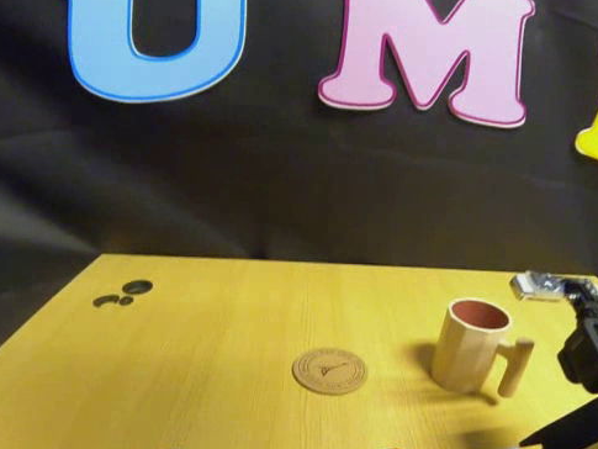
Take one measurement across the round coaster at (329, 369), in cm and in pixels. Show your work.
Actual size ≈ 9.1 cm
Edge pixels: (292, 371), (366, 371)
Size in pixels = 366 − 292 = 74 px
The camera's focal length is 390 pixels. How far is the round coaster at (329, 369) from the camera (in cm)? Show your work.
Distance = focal length × actual size / size in pixels = 390 × 9.1 / 74 = 48.0 cm
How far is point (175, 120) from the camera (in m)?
0.554
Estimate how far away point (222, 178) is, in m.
0.630
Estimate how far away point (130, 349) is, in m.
0.480
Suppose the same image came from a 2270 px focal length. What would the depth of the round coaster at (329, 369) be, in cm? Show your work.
Distance = focal length × actual size / size in pixels = 2270 × 9.1 / 74 = 279.1 cm
